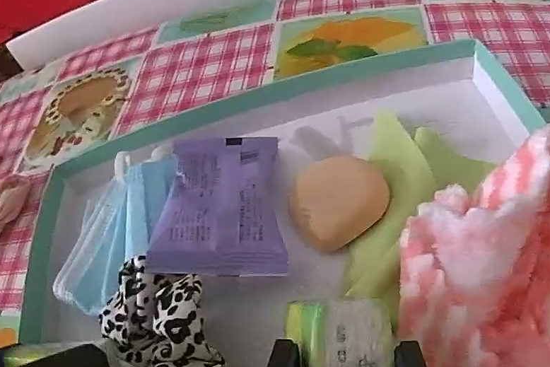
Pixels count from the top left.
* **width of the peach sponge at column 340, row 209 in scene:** 5 cm
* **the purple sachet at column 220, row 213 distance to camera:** 19 cm
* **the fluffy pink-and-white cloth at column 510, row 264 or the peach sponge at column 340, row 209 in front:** the fluffy pink-and-white cloth
